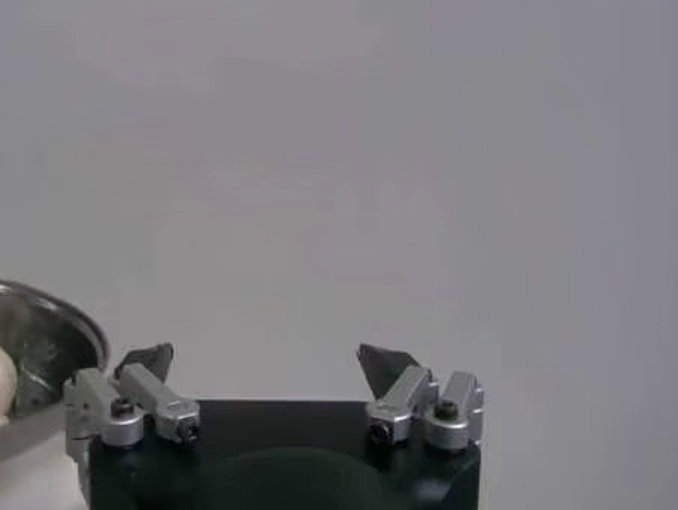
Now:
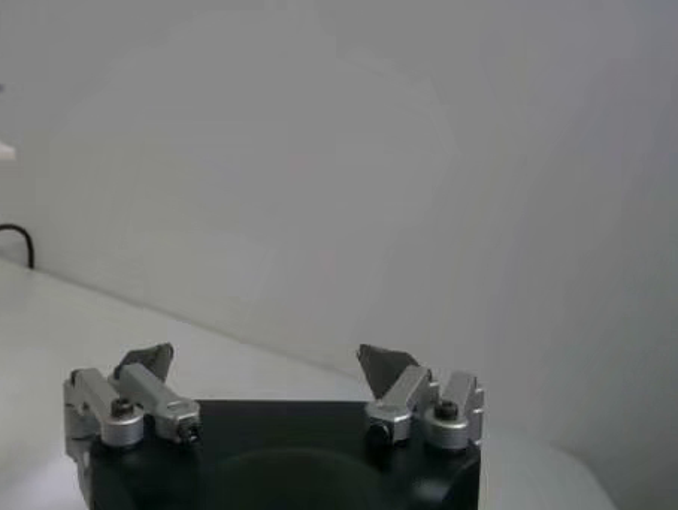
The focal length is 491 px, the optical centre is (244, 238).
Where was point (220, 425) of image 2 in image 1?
on the gripper
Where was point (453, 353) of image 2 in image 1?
out of view
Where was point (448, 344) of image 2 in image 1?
out of view
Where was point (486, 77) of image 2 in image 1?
[667, 337]
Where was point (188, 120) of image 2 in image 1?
[299, 334]
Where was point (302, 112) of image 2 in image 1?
[428, 345]
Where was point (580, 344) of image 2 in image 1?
out of view
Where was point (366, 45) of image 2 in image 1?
[506, 282]
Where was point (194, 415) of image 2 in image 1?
on the gripper
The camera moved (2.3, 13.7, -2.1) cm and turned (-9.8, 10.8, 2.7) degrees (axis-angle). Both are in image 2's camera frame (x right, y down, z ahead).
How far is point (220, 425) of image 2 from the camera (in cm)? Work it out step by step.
Same point in image 1: it moves with the camera, so can't triangulate
Depth by eye ≈ 15.2 cm
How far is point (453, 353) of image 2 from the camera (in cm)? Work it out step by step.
Same point in image 1: out of view, so can't triangulate
Depth by eye ≈ 48.2 cm
